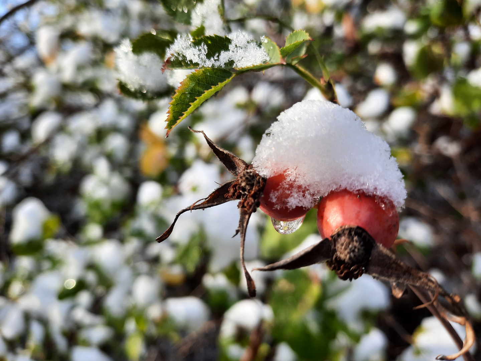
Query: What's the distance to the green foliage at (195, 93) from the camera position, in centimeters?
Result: The green foliage at (195, 93) sits about 5.9 centimeters away.
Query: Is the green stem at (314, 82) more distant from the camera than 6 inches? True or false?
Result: false
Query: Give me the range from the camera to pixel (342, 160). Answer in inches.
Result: Roughly 2.3 inches from the viewpoint.
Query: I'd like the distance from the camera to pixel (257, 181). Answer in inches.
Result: Around 2.3 inches.
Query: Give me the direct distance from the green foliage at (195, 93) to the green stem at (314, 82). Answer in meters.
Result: Somewhere around 0.021 meters.
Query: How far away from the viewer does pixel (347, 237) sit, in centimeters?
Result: Roughly 5.4 centimeters.
